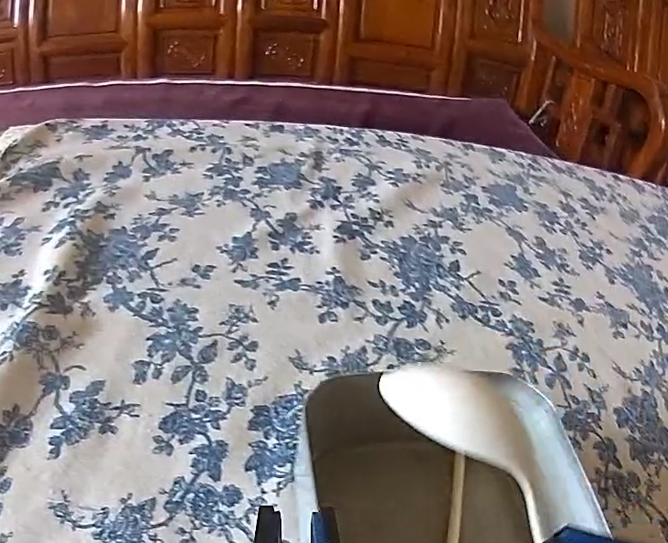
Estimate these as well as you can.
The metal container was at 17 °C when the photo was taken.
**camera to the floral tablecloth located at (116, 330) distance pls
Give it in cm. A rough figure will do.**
33 centimetres

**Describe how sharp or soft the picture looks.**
somewhat soft, lacking fine detail

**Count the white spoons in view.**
one

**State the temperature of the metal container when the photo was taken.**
The metal container was at 17 °C.

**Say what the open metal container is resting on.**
the floral cloth

